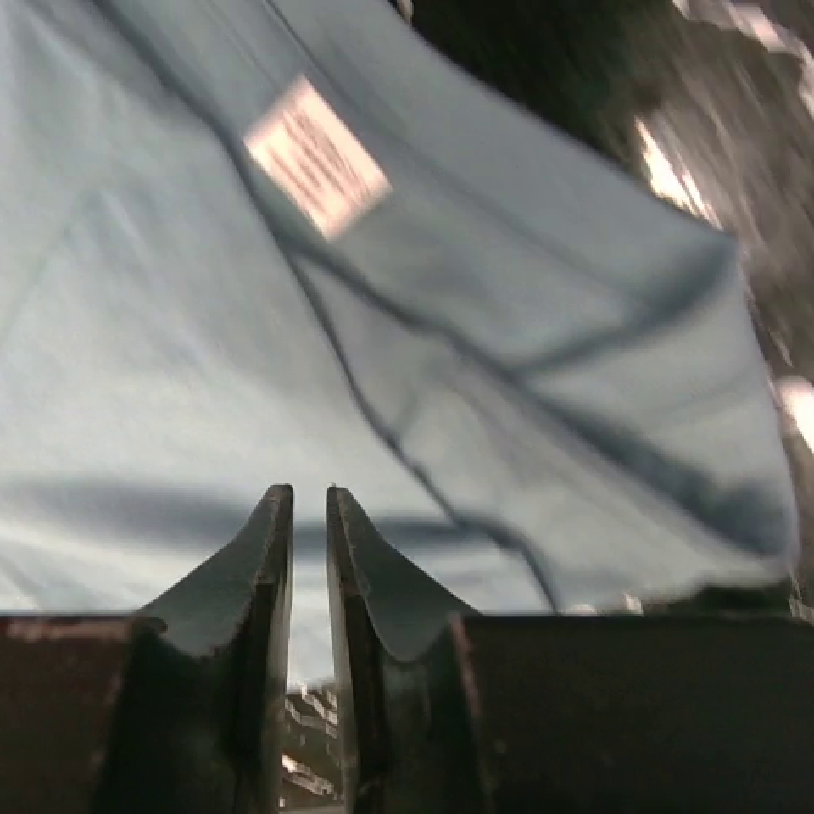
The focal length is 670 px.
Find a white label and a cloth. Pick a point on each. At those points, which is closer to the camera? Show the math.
White label: pixel (302, 144), depth ≈ 14.7 cm
Cloth: pixel (65, 323), depth ≈ 19.7 cm
Compare the depths: 14.7 < 19.7
Closer to the camera: white label
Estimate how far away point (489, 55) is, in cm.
12.7
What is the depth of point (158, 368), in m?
0.200
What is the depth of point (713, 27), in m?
0.115
